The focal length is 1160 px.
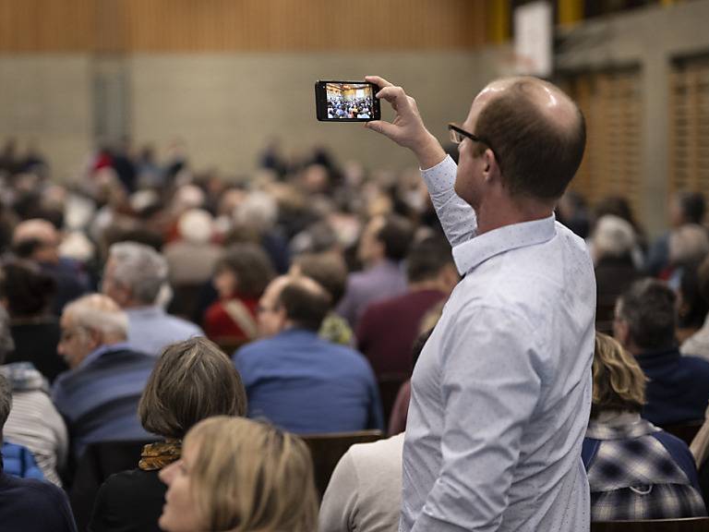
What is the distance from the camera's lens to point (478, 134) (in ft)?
6.60

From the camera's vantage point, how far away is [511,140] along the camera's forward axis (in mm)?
1979

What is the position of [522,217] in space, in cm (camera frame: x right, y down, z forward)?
(30, -9, 205)

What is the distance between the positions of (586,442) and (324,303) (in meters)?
2.20

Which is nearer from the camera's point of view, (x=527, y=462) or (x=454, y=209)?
(x=527, y=462)

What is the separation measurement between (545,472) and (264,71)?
21.4 m

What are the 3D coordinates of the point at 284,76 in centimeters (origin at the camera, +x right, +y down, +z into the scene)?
(-139, -378, 2301)

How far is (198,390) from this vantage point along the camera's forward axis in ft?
9.45

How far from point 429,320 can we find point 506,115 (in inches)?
99.1

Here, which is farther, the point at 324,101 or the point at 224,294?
the point at 224,294

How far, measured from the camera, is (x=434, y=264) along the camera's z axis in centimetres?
622

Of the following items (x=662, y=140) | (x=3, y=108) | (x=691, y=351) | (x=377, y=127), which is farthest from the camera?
(x=3, y=108)

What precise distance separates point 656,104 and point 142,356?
11.0 m

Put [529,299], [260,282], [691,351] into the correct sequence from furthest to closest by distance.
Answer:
[260,282] → [691,351] → [529,299]

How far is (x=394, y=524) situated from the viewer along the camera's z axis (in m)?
2.85

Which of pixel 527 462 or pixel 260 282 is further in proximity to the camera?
pixel 260 282

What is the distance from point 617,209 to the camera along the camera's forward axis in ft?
30.2

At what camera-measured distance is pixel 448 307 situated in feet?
6.71

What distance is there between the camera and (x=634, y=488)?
308 centimetres

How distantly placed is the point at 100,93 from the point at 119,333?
61.0 feet

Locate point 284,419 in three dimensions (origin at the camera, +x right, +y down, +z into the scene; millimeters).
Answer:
(-291, 642, 4829)

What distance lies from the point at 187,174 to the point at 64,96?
485 cm

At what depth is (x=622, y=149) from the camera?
1605cm
